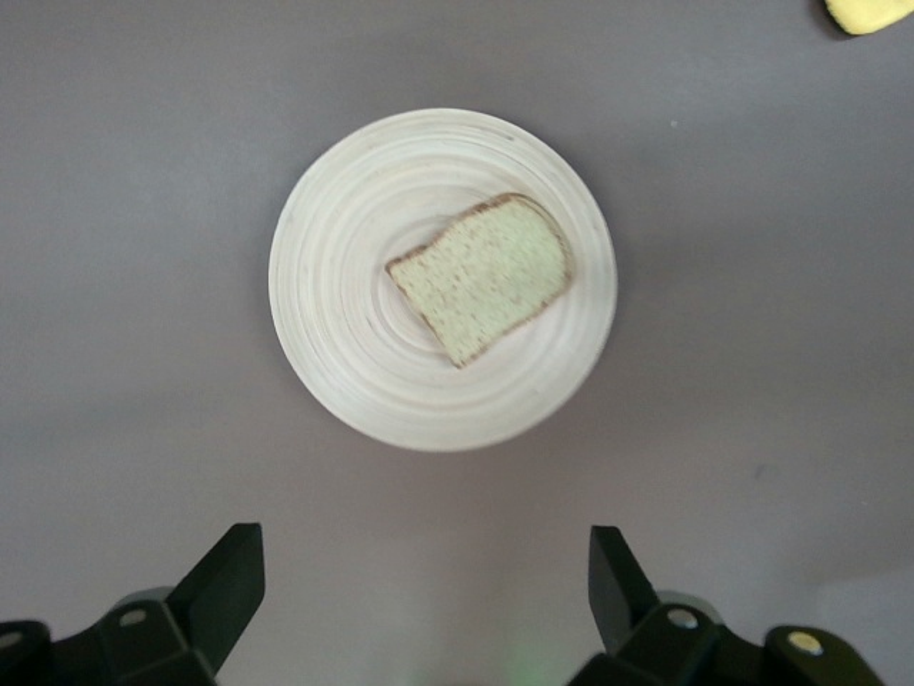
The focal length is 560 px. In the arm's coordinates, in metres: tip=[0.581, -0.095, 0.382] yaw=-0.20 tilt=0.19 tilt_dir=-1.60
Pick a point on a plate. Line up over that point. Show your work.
Plate: at (389, 186)
Where the gripper would land: (436, 313)
Offset right in the image: about -0.038 m
Offset up in the image: about 0.112 m
Image right, in the arm's axes = (cos(yaw), sin(yaw)) = (cos(-0.20), sin(-0.20)) = (0.980, -0.199)
Image up, in the arm's axes = (-sin(yaw), cos(yaw)) = (0.199, 0.980)
Move = offset right * image right + offset up * image up = -0.038 * (0.980, -0.199) + 0.112 * (0.199, 0.980) = (-0.015, 0.117) m
Target = tip + move = (0.581, -0.095) + (-0.015, 0.117) = (0.566, 0.022) m
Length of the move = sqrt((-0.015)^2 + 0.117^2) = 0.118 m
Lined up before moving (within 0.02 m)? 0.118 >= 0.02, so no
